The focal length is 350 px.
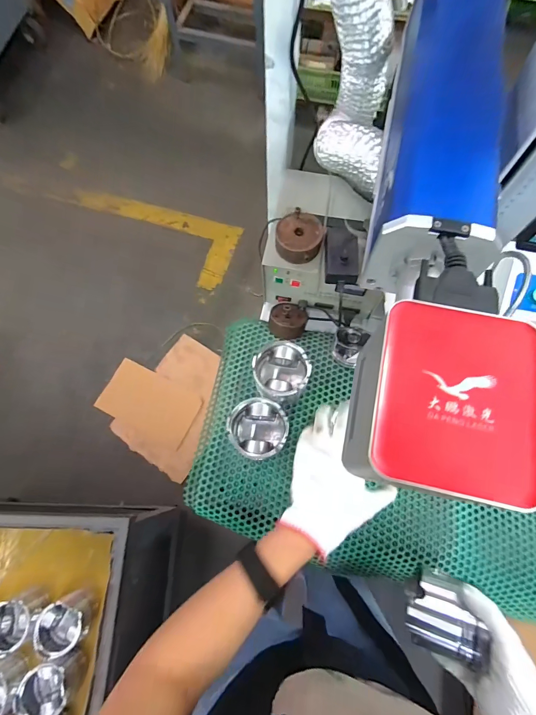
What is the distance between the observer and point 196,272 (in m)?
1.707

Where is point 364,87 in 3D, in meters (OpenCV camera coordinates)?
(0.159, -0.445, 0.571)

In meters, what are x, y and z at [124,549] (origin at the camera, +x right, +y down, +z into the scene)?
(-0.265, 0.355, 0.639)

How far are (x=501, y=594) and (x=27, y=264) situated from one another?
2.263 m

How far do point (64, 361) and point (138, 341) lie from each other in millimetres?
352

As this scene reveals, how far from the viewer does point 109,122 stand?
5.532 ft

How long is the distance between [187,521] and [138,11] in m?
2.760

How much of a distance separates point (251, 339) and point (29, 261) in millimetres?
1776

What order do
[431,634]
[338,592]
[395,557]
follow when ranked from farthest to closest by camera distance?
[338,592], [395,557], [431,634]

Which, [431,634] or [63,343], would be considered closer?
[431,634]

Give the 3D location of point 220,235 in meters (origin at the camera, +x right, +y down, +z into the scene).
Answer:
(-0.233, -0.594, 1.687)

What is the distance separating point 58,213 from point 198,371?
1301mm

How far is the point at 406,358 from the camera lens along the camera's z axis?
0.215 metres

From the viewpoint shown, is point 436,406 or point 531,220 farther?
point 531,220

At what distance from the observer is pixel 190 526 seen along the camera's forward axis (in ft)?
4.032

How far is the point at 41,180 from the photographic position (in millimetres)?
1777

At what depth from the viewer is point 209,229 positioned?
1.708 m

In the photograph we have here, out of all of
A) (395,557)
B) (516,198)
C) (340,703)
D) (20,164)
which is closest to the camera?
(340,703)

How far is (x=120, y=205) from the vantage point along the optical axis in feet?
5.483

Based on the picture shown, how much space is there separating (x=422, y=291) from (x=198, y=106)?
85.64 inches

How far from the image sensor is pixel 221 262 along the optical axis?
1.613m

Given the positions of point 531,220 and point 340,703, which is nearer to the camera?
point 340,703

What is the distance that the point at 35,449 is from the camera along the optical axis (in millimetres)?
1657
